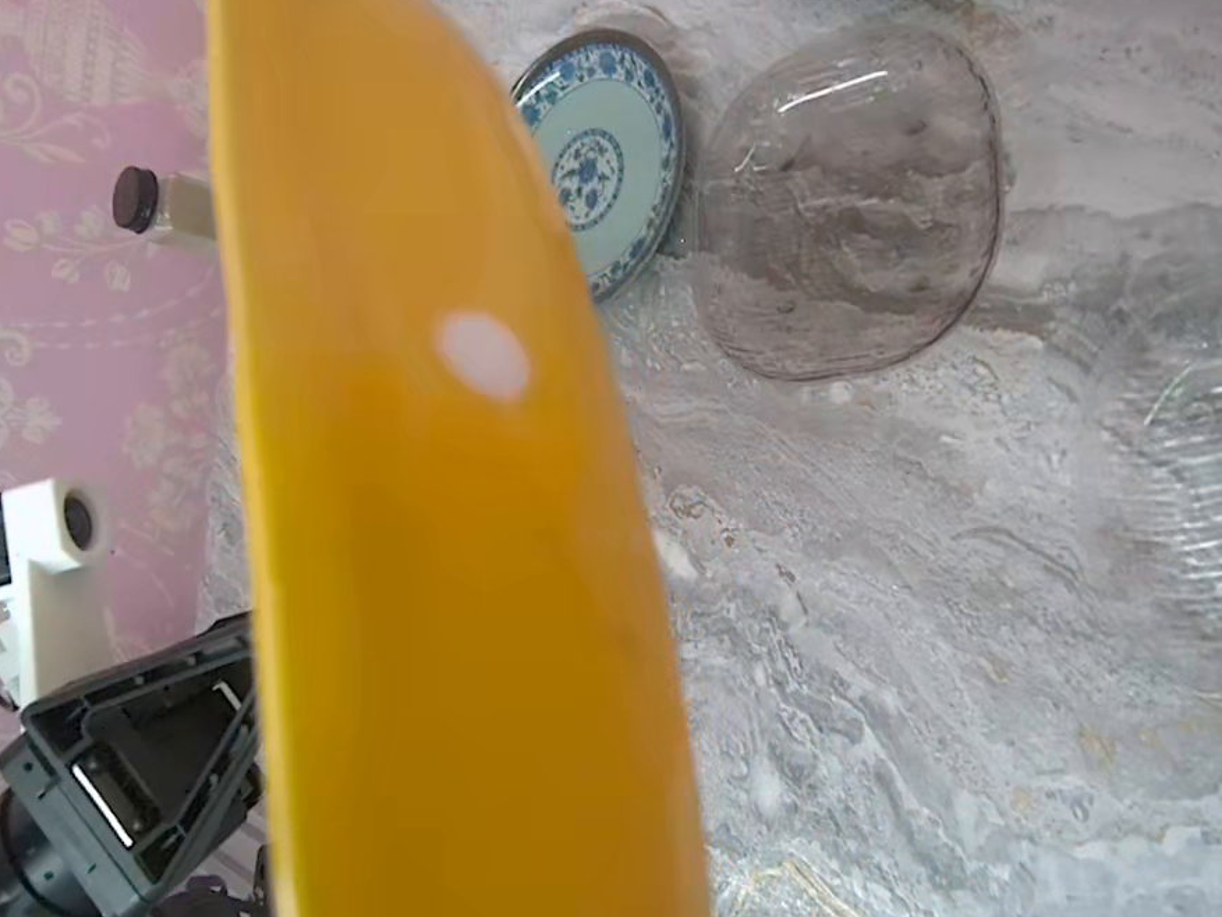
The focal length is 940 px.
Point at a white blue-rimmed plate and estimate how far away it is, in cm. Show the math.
Location: (598, 98)
Edge pixels: (571, 37), (655, 247)
Size in the image = sqrt((655 - 571)^2 + (247 - 37)^2) = 226 px
Real size ≈ 13.0 cm
Distance from the camera = focal length * real size / size in the image = 940 * 13.0 / 226 = 54.1 cm
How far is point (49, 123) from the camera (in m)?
0.727
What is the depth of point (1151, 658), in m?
0.340
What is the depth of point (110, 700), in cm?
28.4
